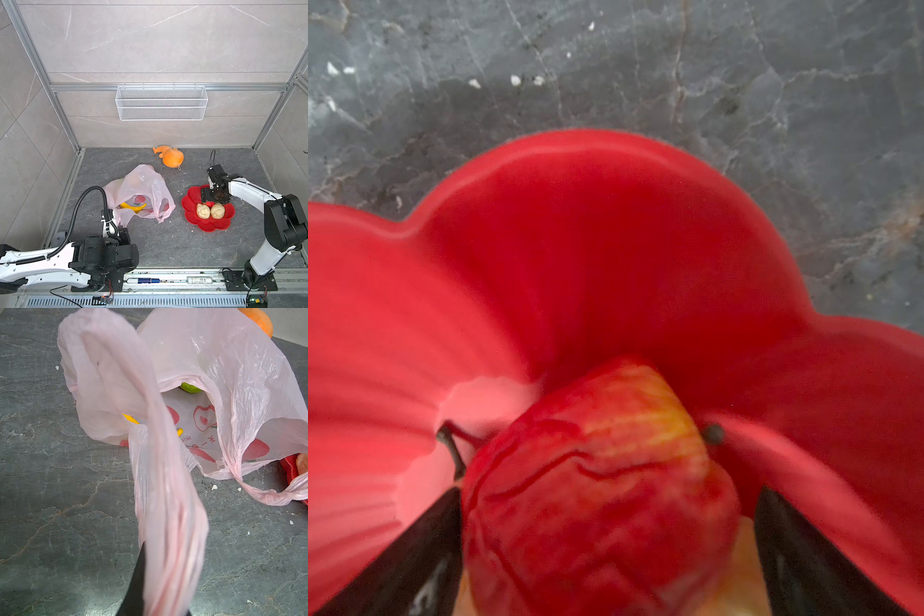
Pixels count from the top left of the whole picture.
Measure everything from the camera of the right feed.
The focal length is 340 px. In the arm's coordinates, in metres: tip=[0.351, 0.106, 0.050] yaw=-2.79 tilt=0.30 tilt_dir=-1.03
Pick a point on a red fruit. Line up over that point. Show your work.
Red fruit: pixel (595, 479)
Where the gripper would land: (610, 505)
Error right in the picture ~ -0.003 m
Error up in the picture ~ 0.022 m
Picture right, in the arm's axes = (cos(yaw), sin(yaw)) = (cos(-2.79), sin(-2.79)) = (-0.939, -0.344)
Picture up, in the arm's axes = (-sin(yaw), cos(yaw)) = (0.344, -0.939)
Move = error right * picture right + error up * picture up = -0.003 * (-0.939, -0.344) + 0.022 * (0.344, -0.939) = (0.010, -0.020) m
New position = tip + move = (0.351, 0.106) + (0.010, -0.020) = (0.361, 0.086) m
Length of the move = sqrt(0.010**2 + (-0.020)**2) = 0.022 m
Lined up already (within 0.02 m)? 0.022 >= 0.02, so no
